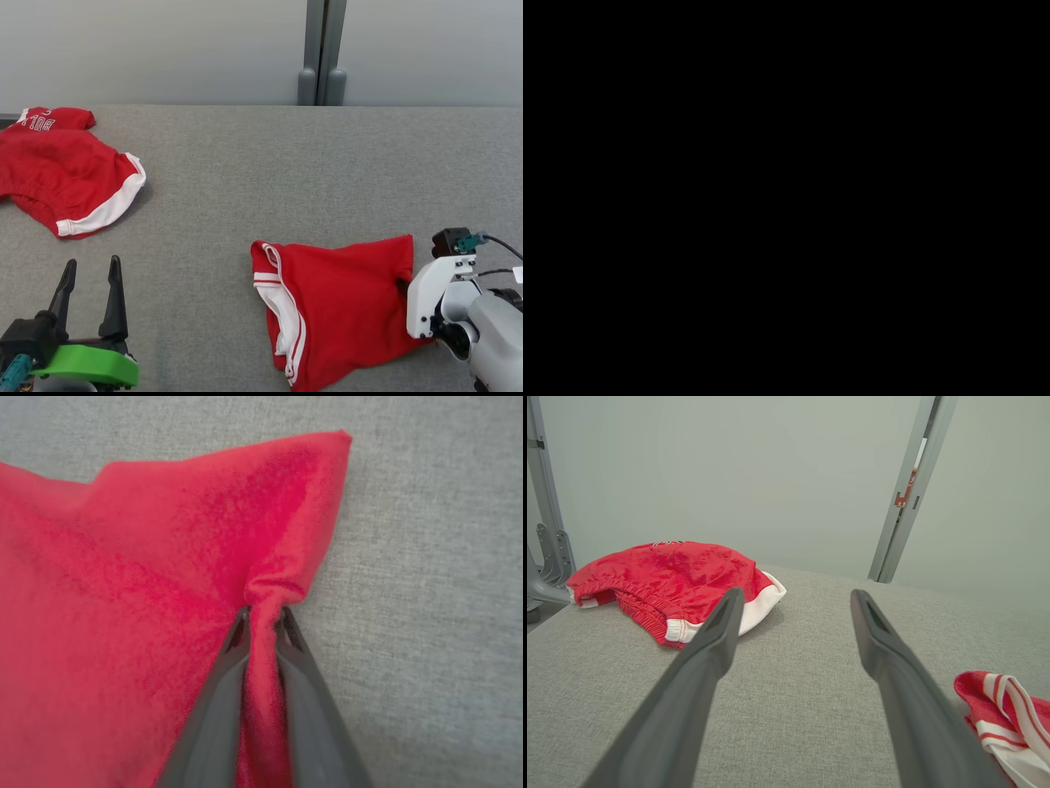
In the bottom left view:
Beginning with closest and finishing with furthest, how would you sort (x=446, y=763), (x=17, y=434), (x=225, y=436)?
1. (x=446, y=763)
2. (x=225, y=436)
3. (x=17, y=434)

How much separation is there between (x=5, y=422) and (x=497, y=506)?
286 mm

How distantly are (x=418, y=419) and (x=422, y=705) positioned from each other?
11.8 cm

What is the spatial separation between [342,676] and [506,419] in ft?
0.419

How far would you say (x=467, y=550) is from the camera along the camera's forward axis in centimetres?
10.2

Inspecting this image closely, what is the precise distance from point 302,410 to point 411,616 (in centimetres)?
10.5

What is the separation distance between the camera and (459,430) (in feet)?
0.369

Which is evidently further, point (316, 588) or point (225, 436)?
point (225, 436)

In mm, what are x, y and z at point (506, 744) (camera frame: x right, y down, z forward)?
(81, 51, 88)

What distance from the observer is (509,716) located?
0.089m

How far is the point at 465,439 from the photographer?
4.37 inches

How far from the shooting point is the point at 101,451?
0.142m

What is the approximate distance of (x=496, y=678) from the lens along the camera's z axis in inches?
3.62

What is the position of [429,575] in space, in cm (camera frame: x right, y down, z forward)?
(6.3, -0.6, 10.2)

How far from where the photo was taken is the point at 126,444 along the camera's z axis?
140 millimetres

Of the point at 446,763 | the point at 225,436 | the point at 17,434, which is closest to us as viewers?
the point at 446,763

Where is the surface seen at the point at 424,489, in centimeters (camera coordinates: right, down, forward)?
(6.5, -4.1, 10.9)

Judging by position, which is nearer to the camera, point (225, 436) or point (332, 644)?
point (332, 644)

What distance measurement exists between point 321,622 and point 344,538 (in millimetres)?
35

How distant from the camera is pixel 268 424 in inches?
5.03

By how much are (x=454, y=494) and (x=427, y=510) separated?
0.041ft

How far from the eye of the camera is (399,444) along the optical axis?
0.115m
